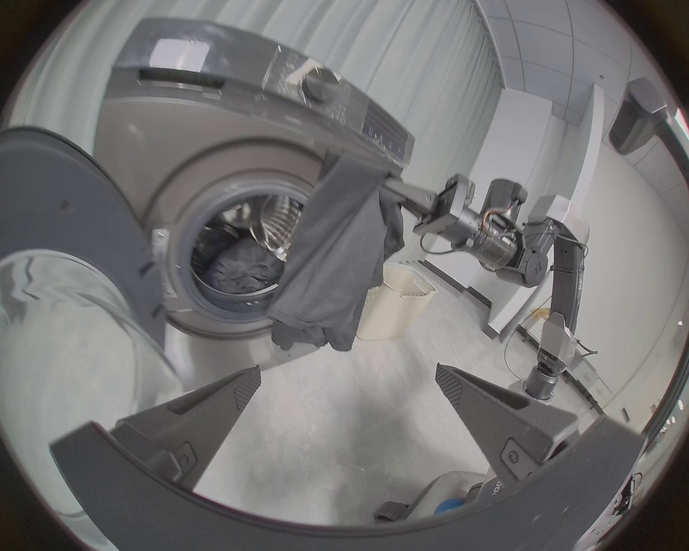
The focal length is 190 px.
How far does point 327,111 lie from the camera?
23.7 cm

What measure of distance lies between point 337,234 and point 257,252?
1.259 feet

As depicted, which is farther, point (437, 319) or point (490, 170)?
point (490, 170)

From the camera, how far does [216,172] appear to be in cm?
21.9

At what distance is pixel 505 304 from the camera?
1387 millimetres

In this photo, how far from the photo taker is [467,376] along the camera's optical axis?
72mm

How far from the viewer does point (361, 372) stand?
75.8 centimetres

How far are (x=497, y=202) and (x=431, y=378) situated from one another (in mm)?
945

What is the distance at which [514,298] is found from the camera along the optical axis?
1264 mm

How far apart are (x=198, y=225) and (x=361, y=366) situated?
797mm

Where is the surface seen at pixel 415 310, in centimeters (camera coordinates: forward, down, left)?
(93.3, 19.0, -37.0)

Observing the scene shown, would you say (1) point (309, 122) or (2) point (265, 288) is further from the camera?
(2) point (265, 288)

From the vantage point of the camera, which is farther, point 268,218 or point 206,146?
point 268,218

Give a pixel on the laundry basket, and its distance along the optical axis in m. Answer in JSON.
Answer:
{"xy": [396, 301], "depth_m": 0.827}

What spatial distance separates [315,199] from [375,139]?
0.25 m

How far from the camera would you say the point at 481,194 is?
1885 mm

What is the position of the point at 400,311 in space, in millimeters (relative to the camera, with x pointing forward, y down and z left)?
(887, 183, -275)

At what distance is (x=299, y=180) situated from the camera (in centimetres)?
30.9
